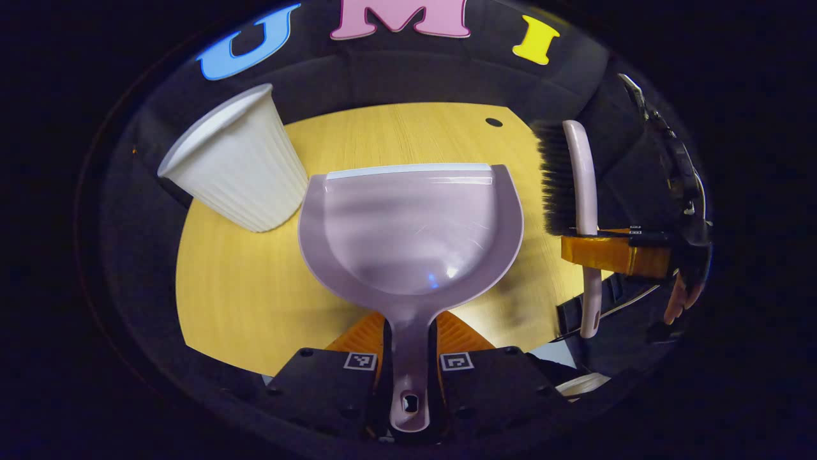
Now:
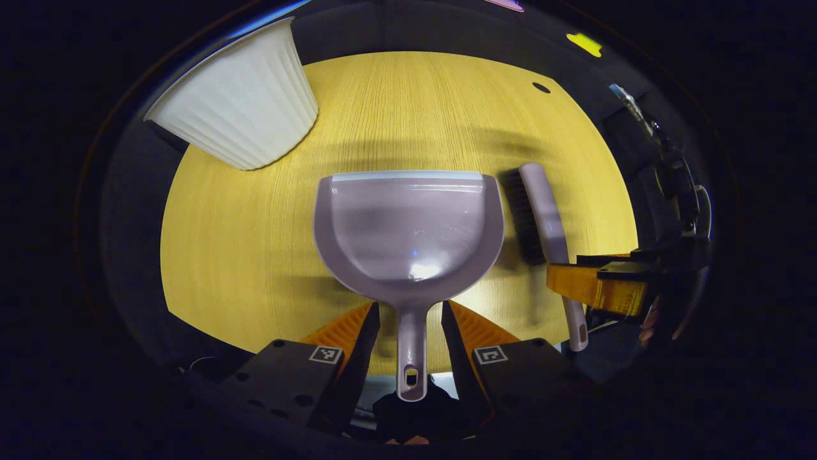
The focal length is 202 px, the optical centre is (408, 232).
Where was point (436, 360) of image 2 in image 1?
hidden
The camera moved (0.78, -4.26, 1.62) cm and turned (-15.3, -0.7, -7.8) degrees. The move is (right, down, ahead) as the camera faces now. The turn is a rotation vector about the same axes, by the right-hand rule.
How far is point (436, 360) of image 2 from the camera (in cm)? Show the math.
Same point in image 1: hidden, so can't triangulate
Estimated depth: about 15.7 cm
